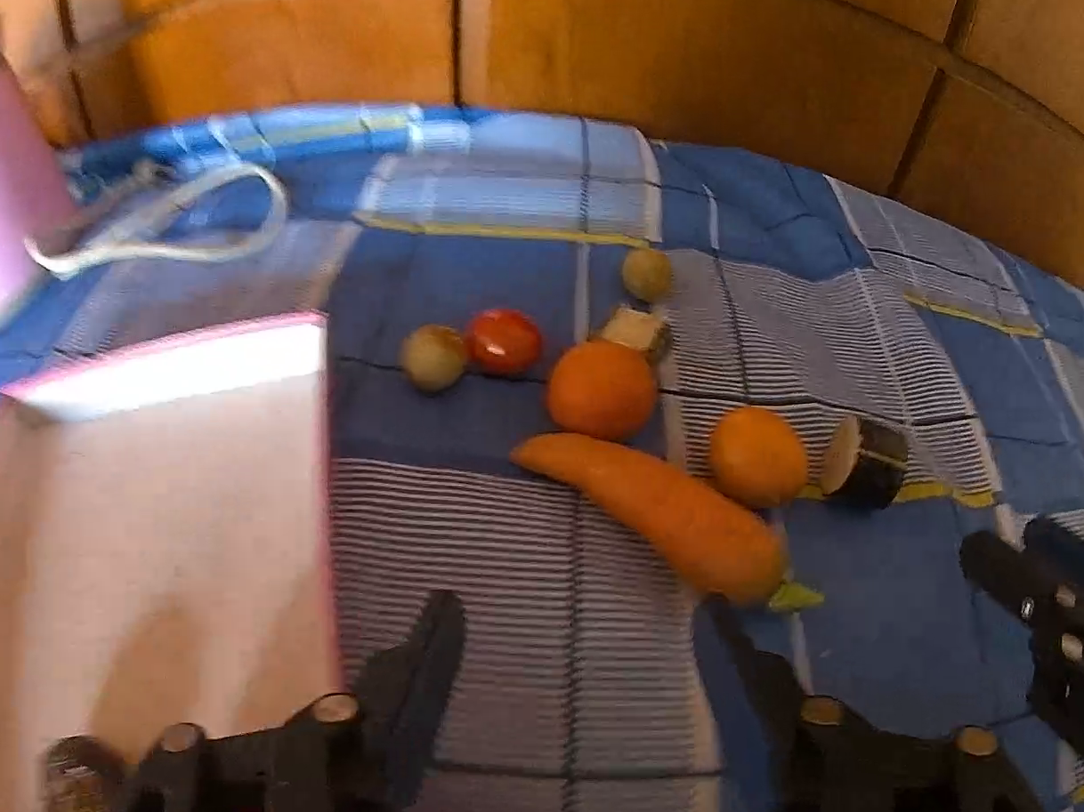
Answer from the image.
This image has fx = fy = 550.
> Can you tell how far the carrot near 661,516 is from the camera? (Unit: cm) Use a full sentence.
The distance between the lens and the carrot near 661,516 is 17.7 cm.
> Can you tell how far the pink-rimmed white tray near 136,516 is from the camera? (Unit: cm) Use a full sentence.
The distance between the lens and the pink-rimmed white tray near 136,516 is 16.3 cm.
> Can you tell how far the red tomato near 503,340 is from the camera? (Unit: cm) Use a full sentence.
The distance between the lens and the red tomato near 503,340 is 21.7 cm.
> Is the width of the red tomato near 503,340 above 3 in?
No
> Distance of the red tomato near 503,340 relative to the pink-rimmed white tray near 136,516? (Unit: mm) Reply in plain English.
Straight-line distance, the pink-rimmed white tray near 136,516 to the red tomato near 503,340: 168 mm.
